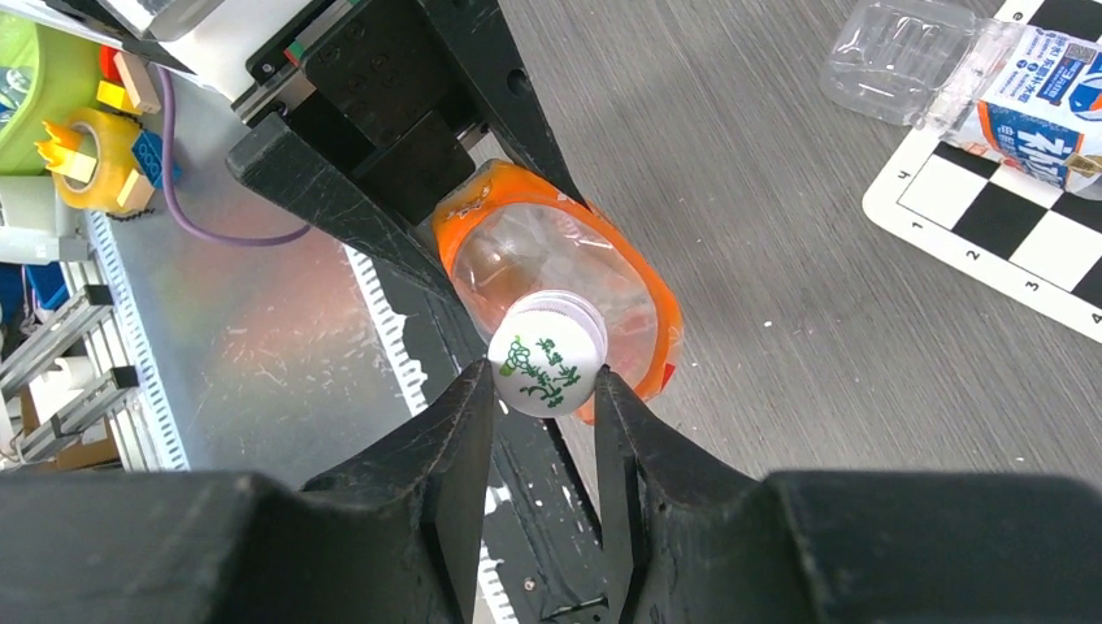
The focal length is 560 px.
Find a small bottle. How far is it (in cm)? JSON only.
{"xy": [572, 306], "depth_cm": 15.2}
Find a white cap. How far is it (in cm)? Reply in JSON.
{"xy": [549, 343], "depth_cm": 14.3}
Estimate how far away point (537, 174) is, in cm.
20.7
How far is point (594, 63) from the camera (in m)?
0.461
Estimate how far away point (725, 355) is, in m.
0.427
